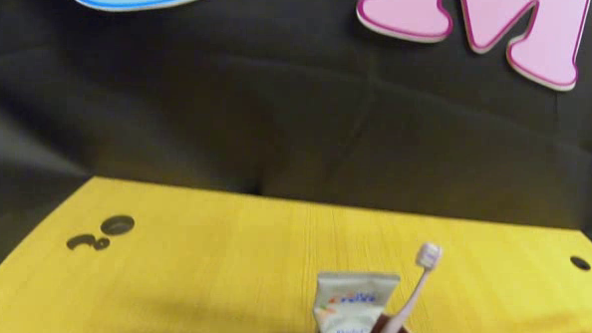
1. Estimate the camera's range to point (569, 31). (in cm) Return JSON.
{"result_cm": 28.6}
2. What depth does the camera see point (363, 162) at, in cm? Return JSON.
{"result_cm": 45.5}
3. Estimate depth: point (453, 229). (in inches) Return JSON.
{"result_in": 20.0}
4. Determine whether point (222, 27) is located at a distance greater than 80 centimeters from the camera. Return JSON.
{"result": false}
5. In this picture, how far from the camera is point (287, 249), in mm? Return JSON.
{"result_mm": 420}
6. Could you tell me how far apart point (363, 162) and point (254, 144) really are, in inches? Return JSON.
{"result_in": 6.2}
